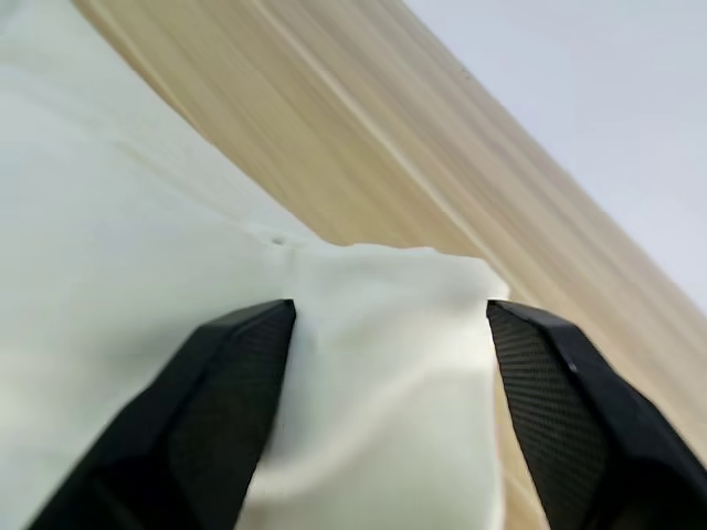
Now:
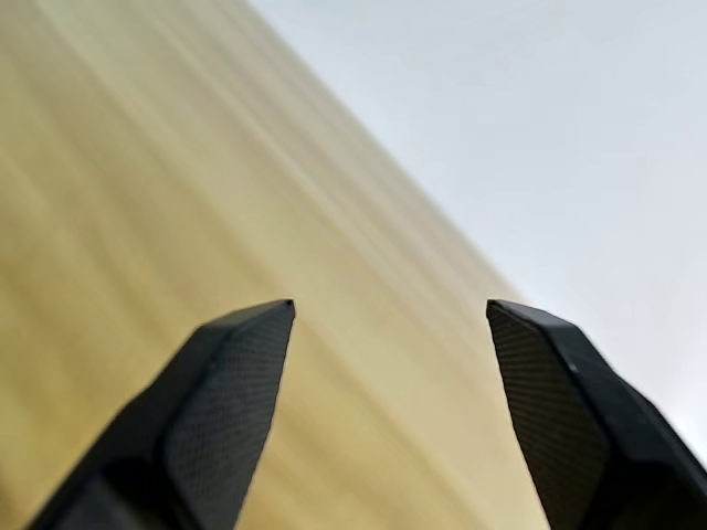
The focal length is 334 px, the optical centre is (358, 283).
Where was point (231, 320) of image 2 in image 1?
on the gripper
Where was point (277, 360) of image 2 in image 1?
on the gripper
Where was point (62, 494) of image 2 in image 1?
on the gripper
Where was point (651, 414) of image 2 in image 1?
on the gripper
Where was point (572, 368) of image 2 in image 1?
on the gripper
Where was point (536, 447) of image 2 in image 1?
on the gripper
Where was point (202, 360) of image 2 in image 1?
on the gripper
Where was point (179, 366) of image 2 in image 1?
on the gripper
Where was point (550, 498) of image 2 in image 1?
on the gripper
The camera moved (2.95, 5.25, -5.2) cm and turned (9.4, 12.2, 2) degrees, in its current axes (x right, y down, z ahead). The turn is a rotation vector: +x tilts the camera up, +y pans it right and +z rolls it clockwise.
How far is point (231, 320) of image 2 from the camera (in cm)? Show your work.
Match in image 1: it moves with the camera, so can't triangulate
Depth ≈ 7.6 cm
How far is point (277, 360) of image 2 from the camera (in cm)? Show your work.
Match in image 1: it moves with the camera, so can't triangulate
Depth ≈ 8.9 cm
